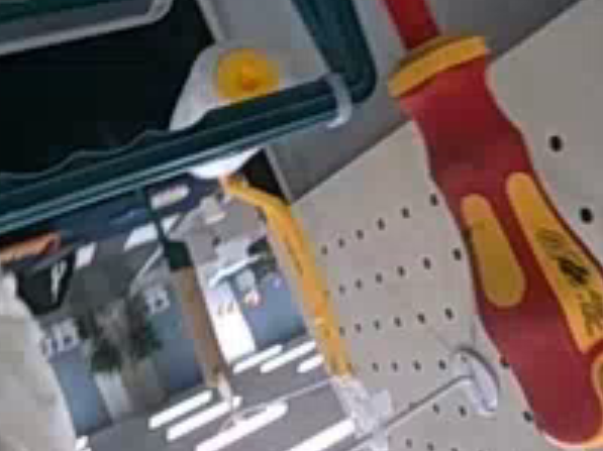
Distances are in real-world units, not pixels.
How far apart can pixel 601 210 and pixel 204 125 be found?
141 mm

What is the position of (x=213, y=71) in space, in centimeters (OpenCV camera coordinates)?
(-3.7, -6.7, 29.2)

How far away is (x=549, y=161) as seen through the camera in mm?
243

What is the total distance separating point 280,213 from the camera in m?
0.328

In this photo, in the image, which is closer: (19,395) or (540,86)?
(540,86)

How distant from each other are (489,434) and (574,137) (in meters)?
0.188

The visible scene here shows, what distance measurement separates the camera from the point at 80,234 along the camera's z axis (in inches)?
70.71

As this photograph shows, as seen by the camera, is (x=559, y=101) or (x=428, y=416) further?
(x=428, y=416)

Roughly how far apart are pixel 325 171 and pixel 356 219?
0.090 m

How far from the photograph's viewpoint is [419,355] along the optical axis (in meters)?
0.385

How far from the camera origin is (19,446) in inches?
40.93

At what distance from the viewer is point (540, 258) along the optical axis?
13.9cm

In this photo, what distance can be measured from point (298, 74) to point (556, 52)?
0.846 feet

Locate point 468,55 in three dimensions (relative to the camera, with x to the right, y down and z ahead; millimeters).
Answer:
(37, -38, 145)

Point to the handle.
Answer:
[74,195]

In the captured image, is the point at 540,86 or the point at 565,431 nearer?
the point at 565,431

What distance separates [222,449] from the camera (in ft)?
12.941

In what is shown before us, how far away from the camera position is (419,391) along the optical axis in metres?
0.402
